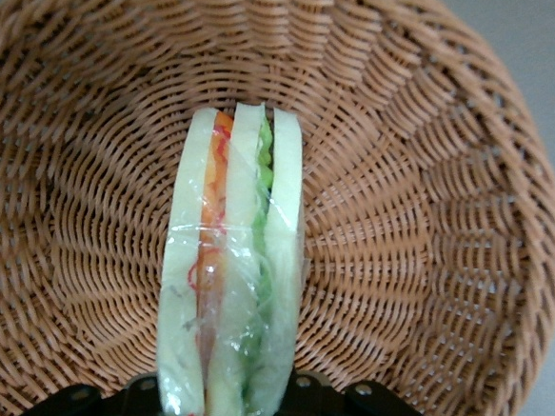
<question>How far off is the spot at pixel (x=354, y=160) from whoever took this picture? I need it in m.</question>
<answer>0.186 m</answer>
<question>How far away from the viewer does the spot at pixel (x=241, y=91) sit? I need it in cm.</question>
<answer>19.1 cm</answer>
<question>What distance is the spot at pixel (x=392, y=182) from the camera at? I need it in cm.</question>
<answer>18.8 cm</answer>
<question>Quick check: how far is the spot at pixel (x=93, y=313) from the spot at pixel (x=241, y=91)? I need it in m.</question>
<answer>0.154 m</answer>
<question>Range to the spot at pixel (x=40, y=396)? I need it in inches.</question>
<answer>8.0 in</answer>
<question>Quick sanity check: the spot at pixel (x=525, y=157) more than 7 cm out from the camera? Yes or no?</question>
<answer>Yes</answer>
